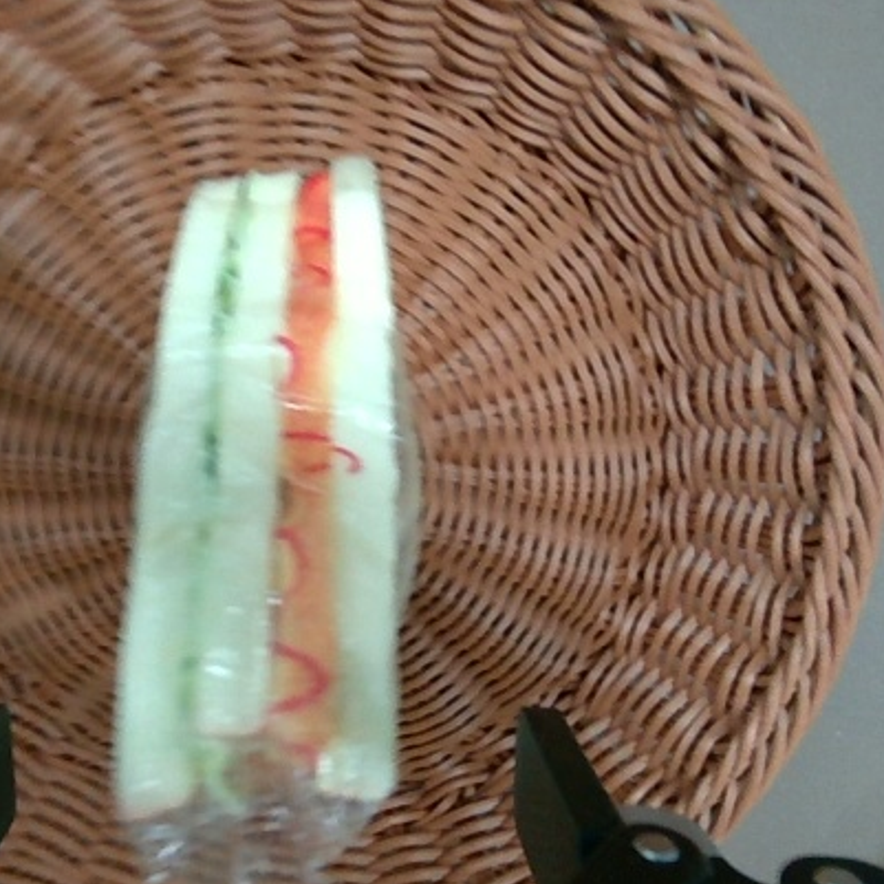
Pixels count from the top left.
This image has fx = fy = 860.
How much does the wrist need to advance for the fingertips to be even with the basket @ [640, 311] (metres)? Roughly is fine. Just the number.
0.09
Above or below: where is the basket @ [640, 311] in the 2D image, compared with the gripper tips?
above
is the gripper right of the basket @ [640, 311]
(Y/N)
N
